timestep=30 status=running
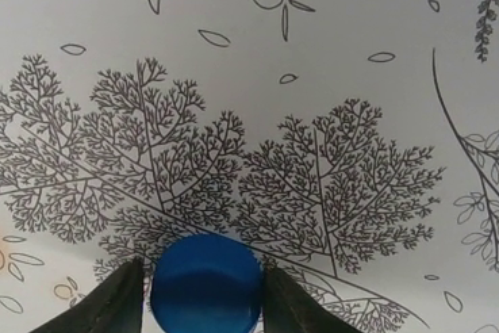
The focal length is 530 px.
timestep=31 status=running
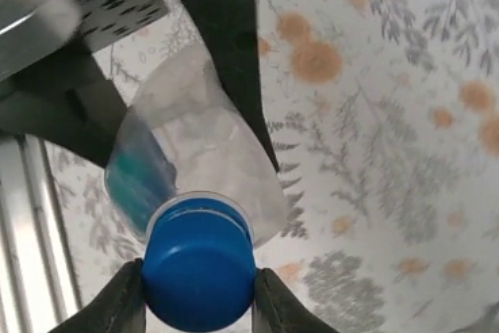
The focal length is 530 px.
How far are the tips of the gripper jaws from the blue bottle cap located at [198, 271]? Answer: ~1.7 cm
